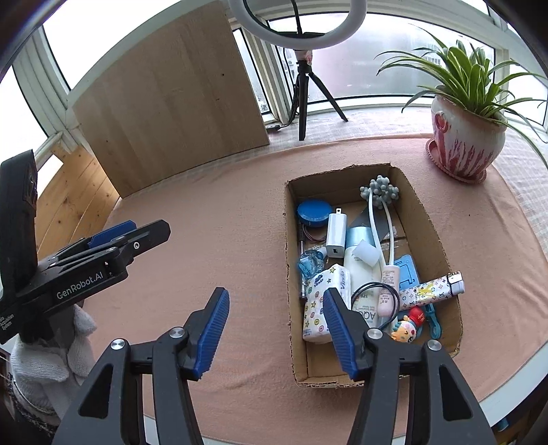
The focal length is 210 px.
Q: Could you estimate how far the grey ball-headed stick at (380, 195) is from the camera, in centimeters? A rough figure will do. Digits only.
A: 27
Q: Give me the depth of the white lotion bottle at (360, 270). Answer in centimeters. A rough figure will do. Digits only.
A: 22
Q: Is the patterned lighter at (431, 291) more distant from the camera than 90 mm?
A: yes
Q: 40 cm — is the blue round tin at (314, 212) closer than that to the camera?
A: yes
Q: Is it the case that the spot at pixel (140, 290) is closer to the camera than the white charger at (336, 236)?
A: no
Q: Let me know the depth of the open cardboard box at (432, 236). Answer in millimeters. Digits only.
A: 190
